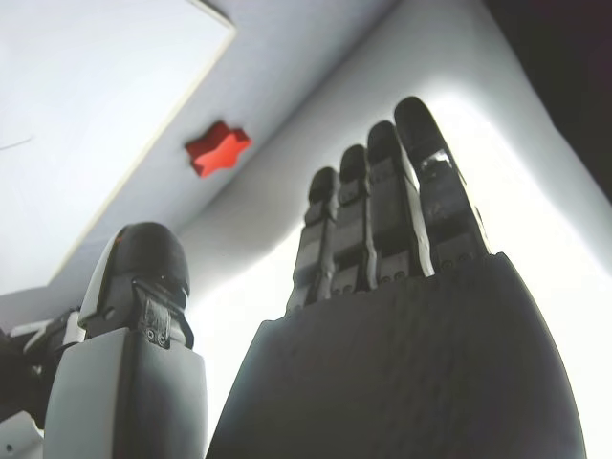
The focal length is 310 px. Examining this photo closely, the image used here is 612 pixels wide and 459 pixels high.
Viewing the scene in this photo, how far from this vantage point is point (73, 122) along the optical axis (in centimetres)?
16.9

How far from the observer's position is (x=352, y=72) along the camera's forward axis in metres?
0.319

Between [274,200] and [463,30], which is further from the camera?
[274,200]

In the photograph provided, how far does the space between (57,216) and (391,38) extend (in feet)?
1.058

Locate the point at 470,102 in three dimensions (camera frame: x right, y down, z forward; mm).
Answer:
(136, -134, 298)

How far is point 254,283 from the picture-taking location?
42.2 centimetres

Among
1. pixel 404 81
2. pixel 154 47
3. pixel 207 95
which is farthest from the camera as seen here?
pixel 404 81

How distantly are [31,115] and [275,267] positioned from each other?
288 mm

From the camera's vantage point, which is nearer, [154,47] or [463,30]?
[154,47]

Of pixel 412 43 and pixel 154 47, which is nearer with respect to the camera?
pixel 154 47

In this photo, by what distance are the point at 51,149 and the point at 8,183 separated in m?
0.031

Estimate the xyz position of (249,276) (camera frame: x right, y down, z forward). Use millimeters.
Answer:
(-105, 44, 422)

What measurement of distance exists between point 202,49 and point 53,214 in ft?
0.517

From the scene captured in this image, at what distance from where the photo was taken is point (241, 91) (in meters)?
0.252

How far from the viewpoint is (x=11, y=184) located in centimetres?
17.4

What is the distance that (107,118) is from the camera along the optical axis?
0.182 metres

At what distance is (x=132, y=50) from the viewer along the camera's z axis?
156 mm

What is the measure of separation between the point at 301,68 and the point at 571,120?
0.249 meters

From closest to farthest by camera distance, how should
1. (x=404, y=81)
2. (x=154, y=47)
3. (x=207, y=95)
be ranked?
1. (x=154, y=47)
2. (x=207, y=95)
3. (x=404, y=81)

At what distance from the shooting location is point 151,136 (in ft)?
0.734

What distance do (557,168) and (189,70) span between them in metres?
0.320

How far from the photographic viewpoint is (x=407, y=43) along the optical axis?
0.982ft

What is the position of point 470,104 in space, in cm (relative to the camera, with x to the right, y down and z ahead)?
(13.6, -13.3, 29.8)
